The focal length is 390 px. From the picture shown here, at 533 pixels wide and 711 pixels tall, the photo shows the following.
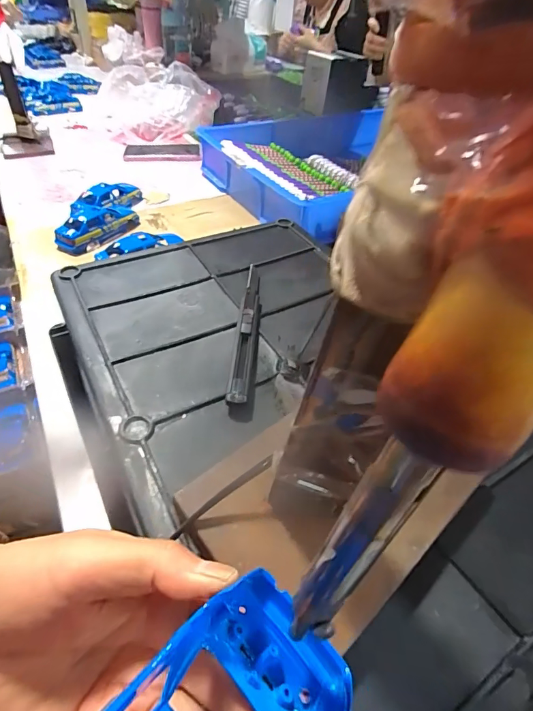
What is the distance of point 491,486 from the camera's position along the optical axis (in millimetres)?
252

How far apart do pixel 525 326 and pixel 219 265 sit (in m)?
0.357

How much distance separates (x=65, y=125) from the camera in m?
0.951

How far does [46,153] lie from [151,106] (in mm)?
256

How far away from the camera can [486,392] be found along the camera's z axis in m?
0.056

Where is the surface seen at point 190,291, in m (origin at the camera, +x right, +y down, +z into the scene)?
(-0.071, -0.061, 0.358)

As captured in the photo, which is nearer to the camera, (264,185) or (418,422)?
(418,422)

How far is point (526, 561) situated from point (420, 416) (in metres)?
0.221

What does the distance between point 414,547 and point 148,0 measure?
4.997ft

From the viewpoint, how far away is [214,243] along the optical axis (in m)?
0.416

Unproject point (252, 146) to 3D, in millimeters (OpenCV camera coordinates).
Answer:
(-30, -417, 758)

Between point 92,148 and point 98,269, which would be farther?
point 92,148

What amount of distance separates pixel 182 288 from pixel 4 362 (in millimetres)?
488

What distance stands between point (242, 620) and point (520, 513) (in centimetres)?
18.1

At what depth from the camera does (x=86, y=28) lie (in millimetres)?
1476

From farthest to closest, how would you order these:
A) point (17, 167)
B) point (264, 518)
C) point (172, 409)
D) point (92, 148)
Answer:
point (92, 148), point (17, 167), point (172, 409), point (264, 518)

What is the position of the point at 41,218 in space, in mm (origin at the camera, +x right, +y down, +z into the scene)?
(-371, -228, 615)

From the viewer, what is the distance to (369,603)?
18.4 centimetres

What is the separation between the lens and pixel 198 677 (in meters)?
0.149

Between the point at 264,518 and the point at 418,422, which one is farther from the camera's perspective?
the point at 264,518

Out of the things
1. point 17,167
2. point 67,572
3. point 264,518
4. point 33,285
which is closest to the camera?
point 67,572

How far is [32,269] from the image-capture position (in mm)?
521

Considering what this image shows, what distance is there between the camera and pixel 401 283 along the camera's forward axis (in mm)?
69
